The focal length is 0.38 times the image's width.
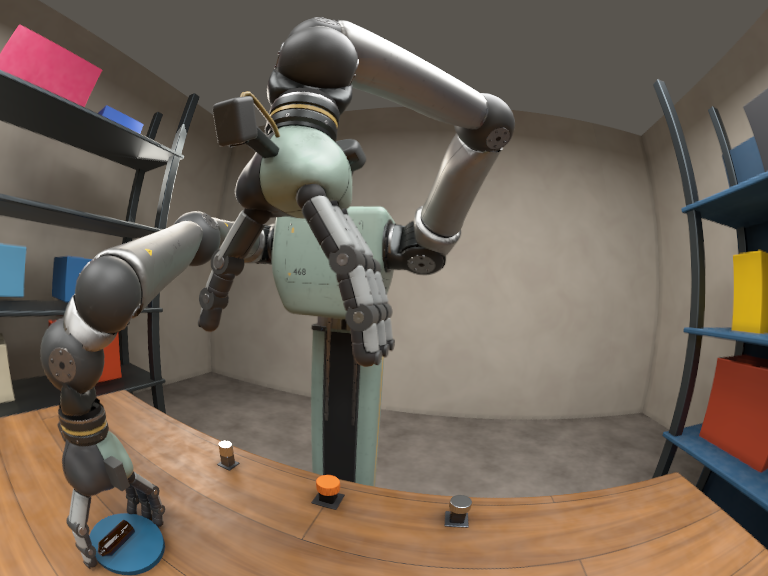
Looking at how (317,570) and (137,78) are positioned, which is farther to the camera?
(137,78)

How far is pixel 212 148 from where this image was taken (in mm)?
2613

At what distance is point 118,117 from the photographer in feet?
3.038

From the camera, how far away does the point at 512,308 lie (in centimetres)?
228.1

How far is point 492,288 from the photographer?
232.1 cm

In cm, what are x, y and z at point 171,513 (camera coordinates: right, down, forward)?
(-30.0, 31.8, 24.6)

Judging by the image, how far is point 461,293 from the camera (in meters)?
2.374

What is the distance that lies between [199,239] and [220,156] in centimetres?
319.3

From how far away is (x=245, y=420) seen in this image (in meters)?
1.915

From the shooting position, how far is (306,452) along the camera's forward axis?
1619 mm

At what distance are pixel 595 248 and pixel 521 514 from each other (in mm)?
2560

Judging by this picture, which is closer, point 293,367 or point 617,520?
point 617,520

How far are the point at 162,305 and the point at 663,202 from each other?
4.904 m

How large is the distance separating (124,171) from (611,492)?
3162 millimetres

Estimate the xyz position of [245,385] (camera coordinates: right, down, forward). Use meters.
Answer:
(-1.427, 1.004, 2.672)

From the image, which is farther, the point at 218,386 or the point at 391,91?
the point at 218,386

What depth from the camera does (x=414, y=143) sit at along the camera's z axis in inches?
97.97

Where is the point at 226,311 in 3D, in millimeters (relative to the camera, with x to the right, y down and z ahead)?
(-1709, 255, 2857)

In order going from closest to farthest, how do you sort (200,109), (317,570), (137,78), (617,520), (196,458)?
(317,570) → (617,520) → (196,458) → (137,78) → (200,109)

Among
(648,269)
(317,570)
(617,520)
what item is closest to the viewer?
(317,570)

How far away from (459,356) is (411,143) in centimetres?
196.3

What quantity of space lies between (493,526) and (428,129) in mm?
2850

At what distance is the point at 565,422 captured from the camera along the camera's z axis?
205.4 cm
